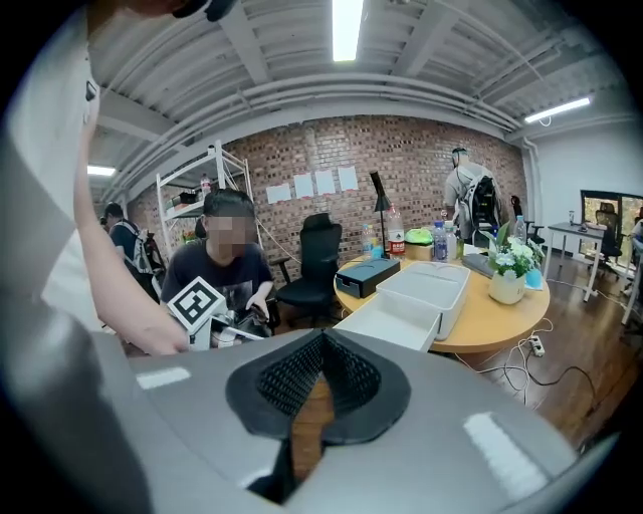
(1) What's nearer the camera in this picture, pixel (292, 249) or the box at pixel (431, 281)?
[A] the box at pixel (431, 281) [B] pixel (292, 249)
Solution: [A]
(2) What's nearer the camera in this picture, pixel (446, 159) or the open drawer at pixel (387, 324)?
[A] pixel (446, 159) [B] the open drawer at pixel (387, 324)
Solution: [B]
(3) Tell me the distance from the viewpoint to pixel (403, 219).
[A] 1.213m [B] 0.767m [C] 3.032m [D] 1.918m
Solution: [D]
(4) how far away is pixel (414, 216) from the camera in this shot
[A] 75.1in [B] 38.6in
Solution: [A]
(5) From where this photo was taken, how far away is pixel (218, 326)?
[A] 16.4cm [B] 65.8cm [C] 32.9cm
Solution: [A]
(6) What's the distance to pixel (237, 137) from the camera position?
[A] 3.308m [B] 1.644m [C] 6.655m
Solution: [B]
